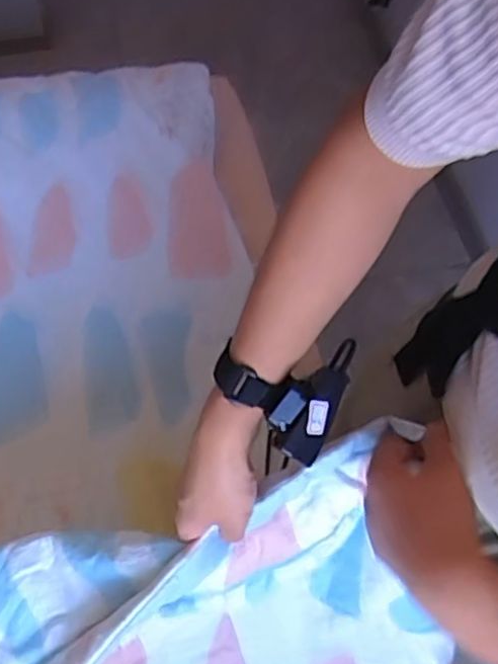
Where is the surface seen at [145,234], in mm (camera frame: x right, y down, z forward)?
(-165, -153, 965)

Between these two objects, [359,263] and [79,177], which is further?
[79,177]

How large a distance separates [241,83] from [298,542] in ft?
6.113

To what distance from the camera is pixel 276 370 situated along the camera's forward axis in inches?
18.56

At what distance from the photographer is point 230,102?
3.774 ft

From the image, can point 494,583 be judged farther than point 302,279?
No

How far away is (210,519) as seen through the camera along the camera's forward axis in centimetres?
50.8

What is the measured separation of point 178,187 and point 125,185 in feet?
0.283

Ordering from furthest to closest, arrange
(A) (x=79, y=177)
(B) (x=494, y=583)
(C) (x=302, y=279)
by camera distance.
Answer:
(A) (x=79, y=177), (C) (x=302, y=279), (B) (x=494, y=583)

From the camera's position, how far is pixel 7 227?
3.055 feet

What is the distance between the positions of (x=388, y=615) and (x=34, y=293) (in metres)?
0.639

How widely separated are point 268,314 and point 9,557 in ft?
1.216

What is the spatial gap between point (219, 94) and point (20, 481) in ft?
2.450

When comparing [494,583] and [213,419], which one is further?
[213,419]

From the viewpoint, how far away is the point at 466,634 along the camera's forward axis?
1.256 feet

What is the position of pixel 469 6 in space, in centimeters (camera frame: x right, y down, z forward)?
(10.0, -15.4, 31.6)

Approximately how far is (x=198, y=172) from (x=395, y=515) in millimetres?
738

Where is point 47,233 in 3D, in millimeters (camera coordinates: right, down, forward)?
(-316, -155, 943)

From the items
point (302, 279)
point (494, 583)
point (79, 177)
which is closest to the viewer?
point (494, 583)

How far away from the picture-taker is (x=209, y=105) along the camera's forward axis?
3.674ft

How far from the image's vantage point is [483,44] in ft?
1.030

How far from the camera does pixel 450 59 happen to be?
1.091ft

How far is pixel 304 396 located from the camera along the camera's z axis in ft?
1.531
